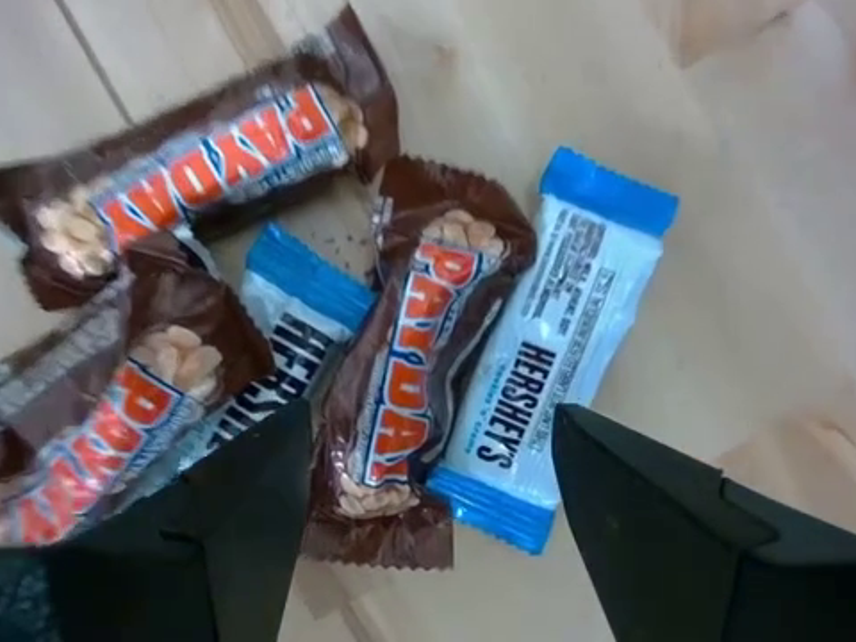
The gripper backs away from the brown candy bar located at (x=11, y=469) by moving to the right.
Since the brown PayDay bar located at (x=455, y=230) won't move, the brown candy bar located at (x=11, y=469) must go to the right in the image to meet it.
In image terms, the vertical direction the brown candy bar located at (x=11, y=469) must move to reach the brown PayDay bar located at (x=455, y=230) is up.
